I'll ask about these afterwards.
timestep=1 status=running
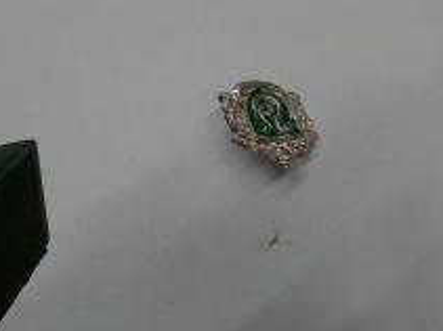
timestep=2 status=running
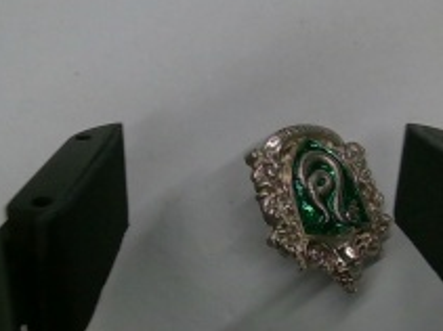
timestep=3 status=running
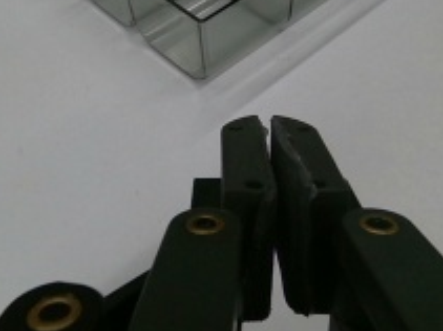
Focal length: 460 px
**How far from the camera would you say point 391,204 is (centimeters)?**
19.3 cm

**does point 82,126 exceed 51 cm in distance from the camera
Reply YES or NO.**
NO

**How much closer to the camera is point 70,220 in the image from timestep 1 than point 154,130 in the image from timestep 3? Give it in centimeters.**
4.9 cm

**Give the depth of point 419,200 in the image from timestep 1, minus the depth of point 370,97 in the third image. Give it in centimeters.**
-7.0 cm

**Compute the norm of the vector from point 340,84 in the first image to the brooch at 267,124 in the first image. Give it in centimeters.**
3.7 cm

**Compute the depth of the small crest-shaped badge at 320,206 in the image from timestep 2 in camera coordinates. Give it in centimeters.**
10.9 cm

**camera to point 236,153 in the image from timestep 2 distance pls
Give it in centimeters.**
12.3 cm

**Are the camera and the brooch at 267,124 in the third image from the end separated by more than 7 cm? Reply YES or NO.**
YES

